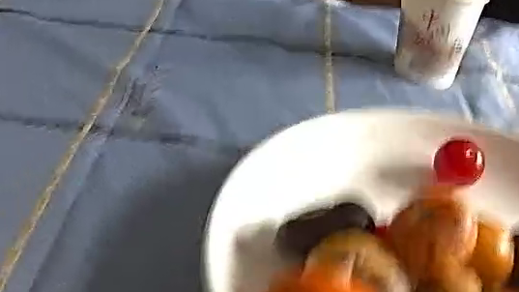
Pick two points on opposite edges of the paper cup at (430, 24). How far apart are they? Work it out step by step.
Real size ≈ 5.9 cm
Edge pixels: (401, 15), (471, 38)
Size in pixels = √((471 − 401)² + (38 − 15)²) = 74 px
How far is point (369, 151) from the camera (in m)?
0.343
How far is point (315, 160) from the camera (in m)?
0.323
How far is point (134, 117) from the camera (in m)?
0.376
